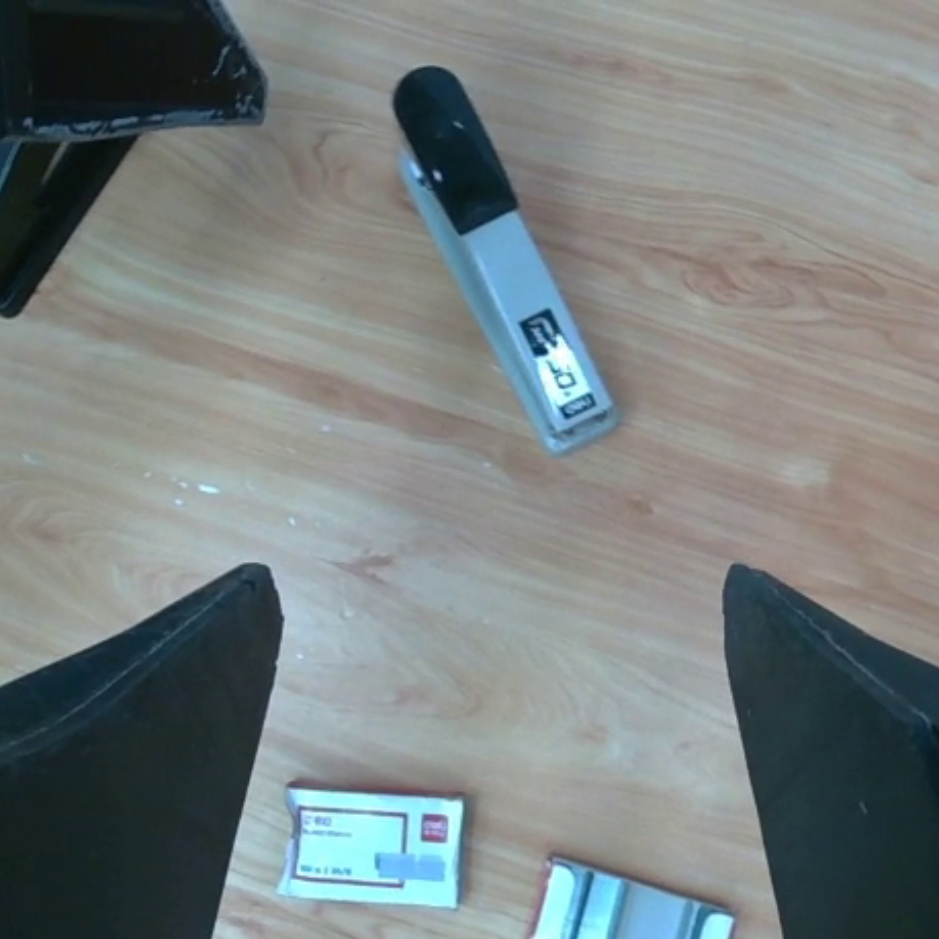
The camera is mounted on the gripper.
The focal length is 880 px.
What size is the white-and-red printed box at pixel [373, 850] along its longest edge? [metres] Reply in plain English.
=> Measured along its longest side, the white-and-red printed box at pixel [373, 850] is about 0.065 meters.
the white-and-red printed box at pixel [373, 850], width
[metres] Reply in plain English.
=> Edge to edge, the white-and-red printed box at pixel [373, 850] spans 0.038 meters.
